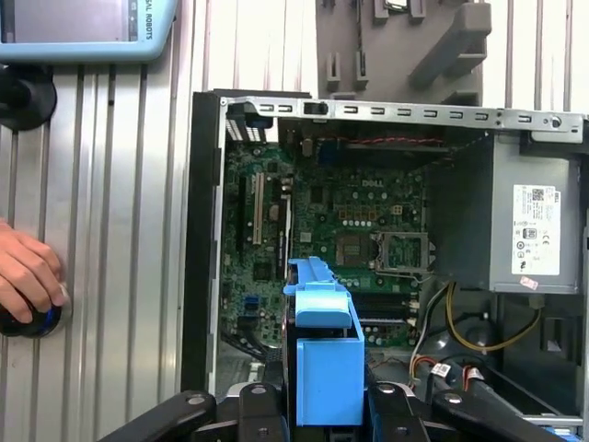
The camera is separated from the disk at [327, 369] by 114 mm.
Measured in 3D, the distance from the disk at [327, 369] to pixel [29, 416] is 519 mm.
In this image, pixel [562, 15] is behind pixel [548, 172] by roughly 169 mm.
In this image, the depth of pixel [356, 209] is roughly 452 mm.
